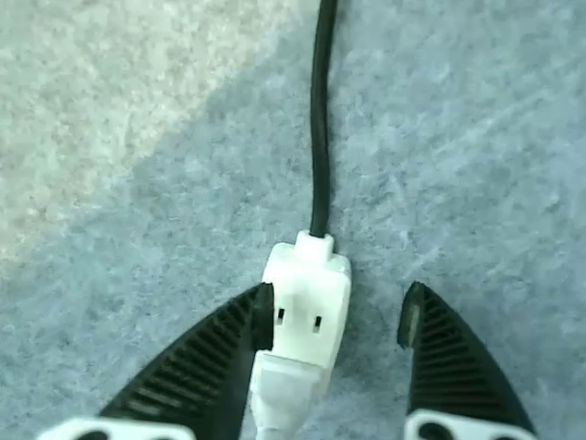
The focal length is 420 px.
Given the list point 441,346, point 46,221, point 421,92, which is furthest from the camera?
point 46,221

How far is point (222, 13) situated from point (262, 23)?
0.45 inches

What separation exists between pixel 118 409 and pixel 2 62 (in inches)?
4.19

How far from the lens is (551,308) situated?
142 millimetres

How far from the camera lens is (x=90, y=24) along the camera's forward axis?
11.9 cm

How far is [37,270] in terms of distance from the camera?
15.0 centimetres

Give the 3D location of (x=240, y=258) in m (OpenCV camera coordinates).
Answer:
(-0.018, 0.013, 0.142)

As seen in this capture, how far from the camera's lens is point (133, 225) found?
141 millimetres

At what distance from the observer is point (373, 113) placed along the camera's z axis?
0.12 m

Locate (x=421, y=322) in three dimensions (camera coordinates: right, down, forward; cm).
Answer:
(3.4, 2.7, 10.8)

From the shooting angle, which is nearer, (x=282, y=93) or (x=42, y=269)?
(x=282, y=93)

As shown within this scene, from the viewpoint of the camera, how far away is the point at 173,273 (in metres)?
0.15

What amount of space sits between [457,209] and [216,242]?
0.260 feet

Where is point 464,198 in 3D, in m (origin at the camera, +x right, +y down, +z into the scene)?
(0.054, -0.007, 0.130)

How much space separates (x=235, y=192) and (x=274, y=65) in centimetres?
4.1

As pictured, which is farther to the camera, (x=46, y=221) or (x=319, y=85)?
(x=46, y=221)

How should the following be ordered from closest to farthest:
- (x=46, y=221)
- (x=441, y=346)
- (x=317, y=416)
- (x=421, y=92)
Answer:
(x=441, y=346)
(x=421, y=92)
(x=46, y=221)
(x=317, y=416)

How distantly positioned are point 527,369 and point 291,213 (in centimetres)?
10.5

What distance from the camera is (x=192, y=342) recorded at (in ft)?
0.33

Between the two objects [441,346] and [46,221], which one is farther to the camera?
[46,221]

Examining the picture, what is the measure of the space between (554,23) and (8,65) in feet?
0.51

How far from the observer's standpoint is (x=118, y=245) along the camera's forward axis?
144 millimetres

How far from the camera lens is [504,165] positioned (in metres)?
0.12
